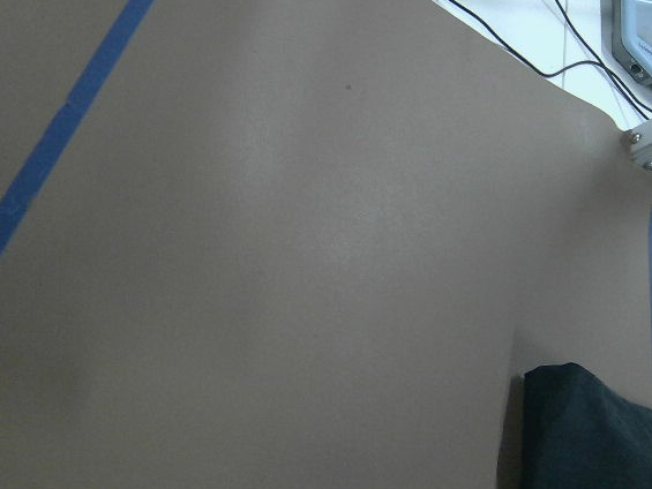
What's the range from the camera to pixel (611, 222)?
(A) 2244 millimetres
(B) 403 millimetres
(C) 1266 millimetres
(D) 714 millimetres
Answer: B
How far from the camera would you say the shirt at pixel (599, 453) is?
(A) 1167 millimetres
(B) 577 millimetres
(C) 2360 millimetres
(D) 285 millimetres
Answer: D
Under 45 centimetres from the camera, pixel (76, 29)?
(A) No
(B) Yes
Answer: B
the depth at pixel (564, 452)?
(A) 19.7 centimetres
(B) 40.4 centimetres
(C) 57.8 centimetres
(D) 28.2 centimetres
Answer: D
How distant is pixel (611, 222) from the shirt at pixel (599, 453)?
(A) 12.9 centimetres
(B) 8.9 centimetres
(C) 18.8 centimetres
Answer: C
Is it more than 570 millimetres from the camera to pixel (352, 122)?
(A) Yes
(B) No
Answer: B
